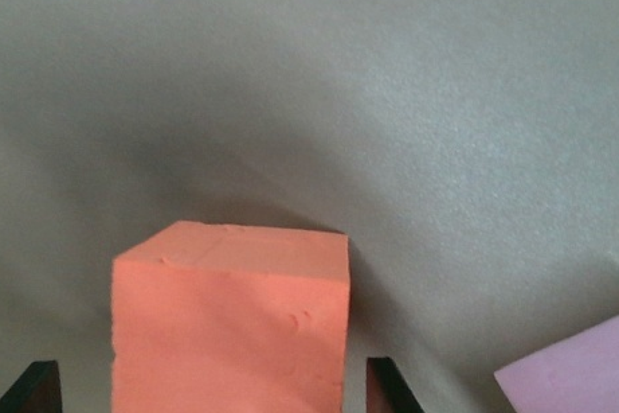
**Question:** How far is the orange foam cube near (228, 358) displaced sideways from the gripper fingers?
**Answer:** Right: 6 mm.

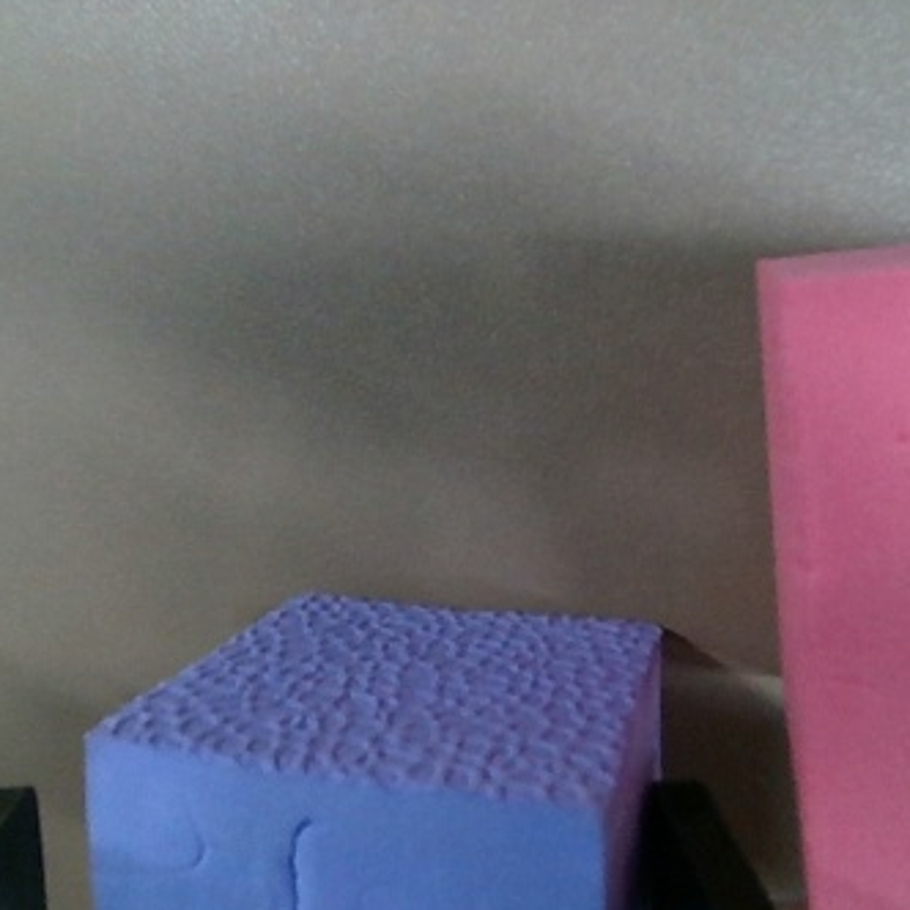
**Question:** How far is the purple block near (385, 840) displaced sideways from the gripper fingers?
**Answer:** Right: 7 mm.

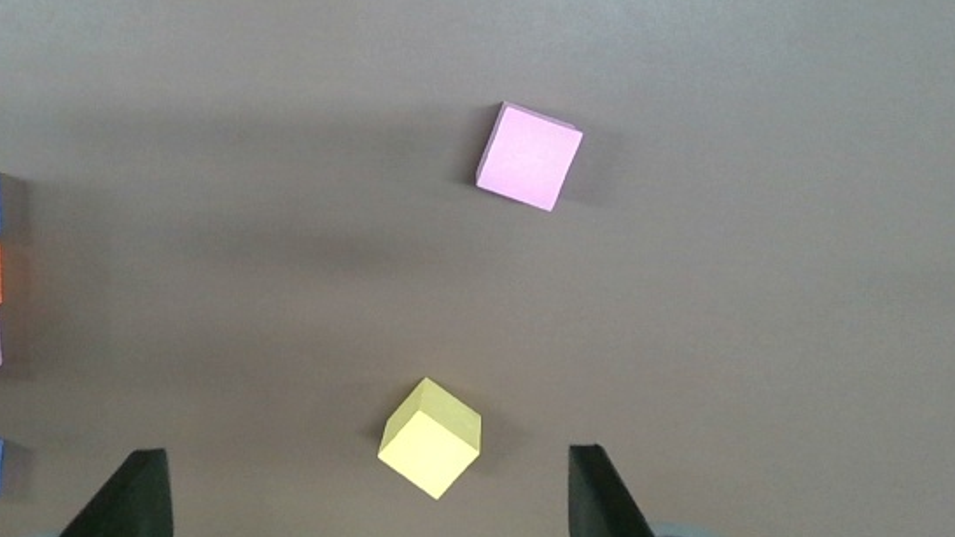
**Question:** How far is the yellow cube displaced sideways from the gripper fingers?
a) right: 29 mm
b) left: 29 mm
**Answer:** a

